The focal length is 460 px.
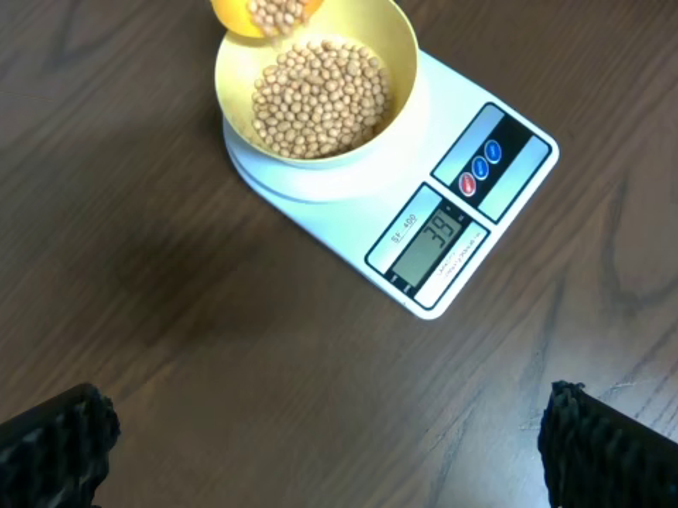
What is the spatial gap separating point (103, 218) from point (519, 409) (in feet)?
1.07

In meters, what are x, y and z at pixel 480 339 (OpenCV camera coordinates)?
(0.093, 0.056, 0.302)

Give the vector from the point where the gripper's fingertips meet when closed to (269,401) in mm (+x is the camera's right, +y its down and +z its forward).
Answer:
(-44, 65, 211)

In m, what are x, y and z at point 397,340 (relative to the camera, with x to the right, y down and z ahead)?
(0.039, 0.058, 0.307)

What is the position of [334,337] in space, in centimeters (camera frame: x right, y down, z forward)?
(-0.4, 5.7, 31.1)

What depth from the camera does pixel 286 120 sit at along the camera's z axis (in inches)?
11.56

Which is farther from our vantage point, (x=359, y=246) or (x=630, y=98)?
(x=630, y=98)

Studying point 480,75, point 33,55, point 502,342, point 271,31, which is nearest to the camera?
point 271,31

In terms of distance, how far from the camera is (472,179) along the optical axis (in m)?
0.31

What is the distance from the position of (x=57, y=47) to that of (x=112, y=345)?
26.2cm

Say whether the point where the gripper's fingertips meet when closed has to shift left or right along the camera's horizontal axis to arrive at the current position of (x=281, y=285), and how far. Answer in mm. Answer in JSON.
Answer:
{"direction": "left", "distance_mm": 38}

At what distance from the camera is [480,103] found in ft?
1.03

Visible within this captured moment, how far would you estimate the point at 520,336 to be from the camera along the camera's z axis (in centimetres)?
30.0

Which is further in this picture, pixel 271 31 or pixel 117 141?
pixel 117 141

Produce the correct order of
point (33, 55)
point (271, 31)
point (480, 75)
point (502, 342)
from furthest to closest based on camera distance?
1. point (33, 55)
2. point (480, 75)
3. point (502, 342)
4. point (271, 31)

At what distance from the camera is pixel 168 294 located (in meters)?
0.33

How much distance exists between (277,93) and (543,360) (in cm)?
24.3

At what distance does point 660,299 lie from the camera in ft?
0.97

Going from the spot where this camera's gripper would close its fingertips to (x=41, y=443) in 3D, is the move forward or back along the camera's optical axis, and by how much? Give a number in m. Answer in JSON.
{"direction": "back", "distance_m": 0.023}

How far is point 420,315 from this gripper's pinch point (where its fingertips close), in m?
0.21

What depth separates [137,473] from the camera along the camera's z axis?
0.30m

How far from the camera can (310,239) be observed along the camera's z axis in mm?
328

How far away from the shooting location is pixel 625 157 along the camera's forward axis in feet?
1.05

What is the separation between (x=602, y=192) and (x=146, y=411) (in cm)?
34.8

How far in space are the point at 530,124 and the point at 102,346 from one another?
0.34m

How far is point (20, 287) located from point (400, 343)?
0.942 feet

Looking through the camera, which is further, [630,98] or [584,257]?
[630,98]
